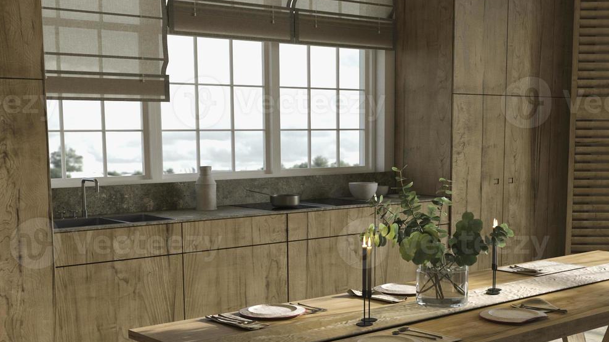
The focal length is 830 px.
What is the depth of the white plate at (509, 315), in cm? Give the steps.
Edges: (479, 315), (547, 315)
Actual span: about 25.9 cm
Apparent span = 547 - 479 = 68 px
Depth = focal length * actual span / apparent span = 830 * 25.9 / 68 = 316.1 cm
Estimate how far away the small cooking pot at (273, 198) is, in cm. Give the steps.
Edges: (245, 190), (299, 197)
Actual span: about 36.1 cm
Apparent span = sqrt((299 - 245)^2 + (197 - 190)^2) = 54 px
Depth = focal length * actual span / apparent span = 830 * 36.1 / 54 = 554.9 cm
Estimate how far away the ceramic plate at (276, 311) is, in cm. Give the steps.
Edges: (238, 312), (305, 311)
Actual span: about 26.4 cm
Apparent span = sqrt((305 - 238)^2 + (312 - 311)^2) = 67 px
Depth = focal length * actual span / apparent span = 830 * 26.4 / 67 = 327.0 cm
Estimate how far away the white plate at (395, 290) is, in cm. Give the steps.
Edges: (374, 287), (416, 291)
Actual span: about 18.7 cm
Apparent span = sqrt((416 - 374)^2 + (291 - 287)^2) = 42 px
Depth = focal length * actual span / apparent span = 830 * 18.7 / 42 = 369.5 cm
